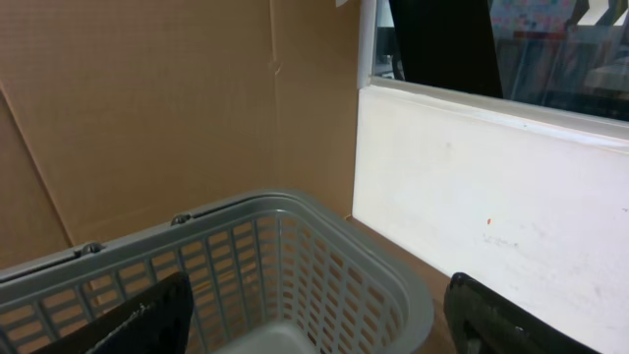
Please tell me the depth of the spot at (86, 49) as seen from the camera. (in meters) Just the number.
0.406
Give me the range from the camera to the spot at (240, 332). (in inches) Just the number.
20.1
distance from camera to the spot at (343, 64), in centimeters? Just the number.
68.3
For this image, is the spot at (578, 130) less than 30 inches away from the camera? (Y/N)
Y
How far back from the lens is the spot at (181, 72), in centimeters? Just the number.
48.5
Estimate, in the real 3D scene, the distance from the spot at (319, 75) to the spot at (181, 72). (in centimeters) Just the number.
27.6
